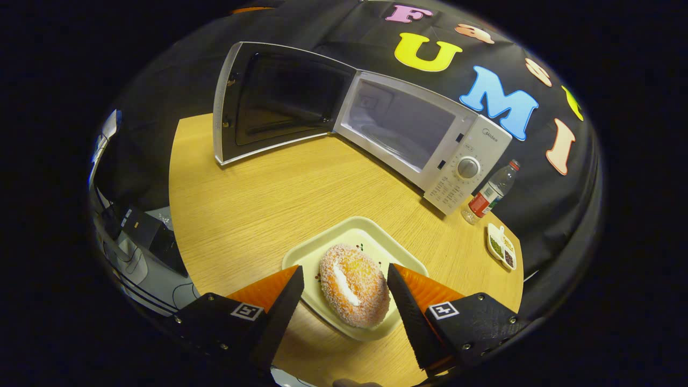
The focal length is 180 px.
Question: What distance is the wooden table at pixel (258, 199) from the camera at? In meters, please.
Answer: 0.215 m

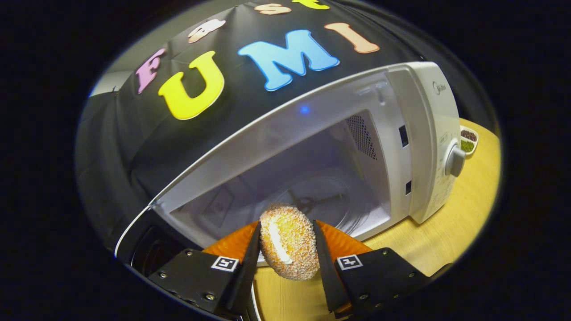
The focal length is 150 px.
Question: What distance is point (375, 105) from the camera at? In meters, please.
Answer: 0.081 m

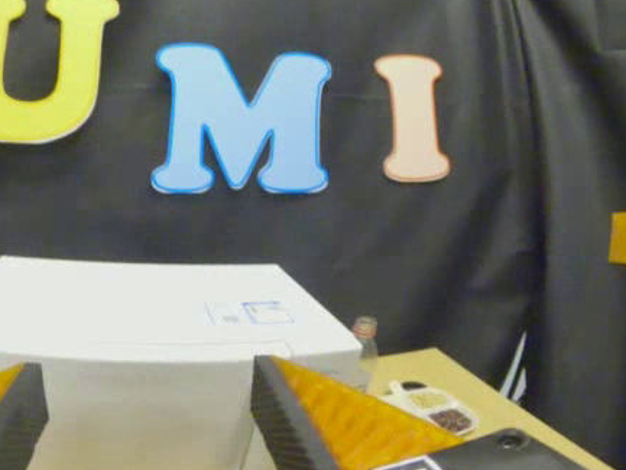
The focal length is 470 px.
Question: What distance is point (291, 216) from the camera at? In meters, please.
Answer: 0.985 m

